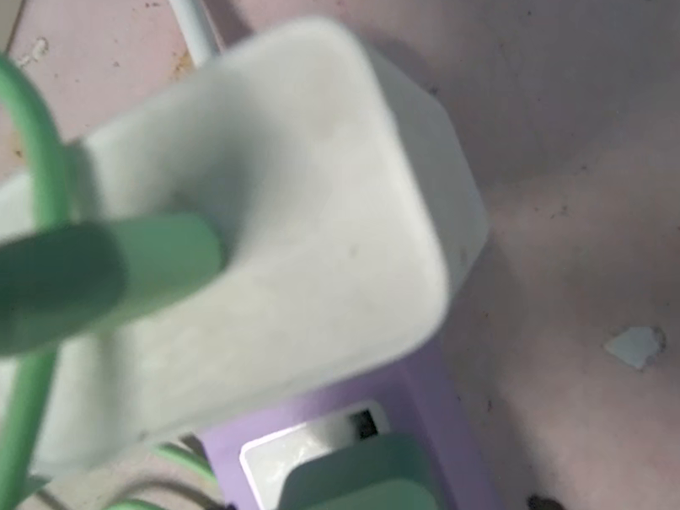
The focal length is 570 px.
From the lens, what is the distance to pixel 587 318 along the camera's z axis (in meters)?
0.131

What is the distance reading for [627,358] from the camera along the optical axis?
130 millimetres

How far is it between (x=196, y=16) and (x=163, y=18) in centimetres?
1.8

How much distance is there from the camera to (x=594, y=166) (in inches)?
4.96

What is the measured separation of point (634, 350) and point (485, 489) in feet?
0.148

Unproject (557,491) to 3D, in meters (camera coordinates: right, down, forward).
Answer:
(0.053, 0.052, 0.139)

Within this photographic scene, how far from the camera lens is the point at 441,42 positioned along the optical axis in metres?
0.131

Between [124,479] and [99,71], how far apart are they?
0.357 feet

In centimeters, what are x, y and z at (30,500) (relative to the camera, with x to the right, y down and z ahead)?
(-9.4, 6.9, 18.5)

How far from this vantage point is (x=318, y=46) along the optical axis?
0.058 metres

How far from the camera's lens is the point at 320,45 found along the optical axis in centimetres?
5.8

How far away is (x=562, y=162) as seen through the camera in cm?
12.8

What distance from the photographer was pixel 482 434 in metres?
0.142

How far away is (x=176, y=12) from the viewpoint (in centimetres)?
13.8

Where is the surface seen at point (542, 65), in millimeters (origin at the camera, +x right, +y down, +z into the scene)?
(47, -41, 126)
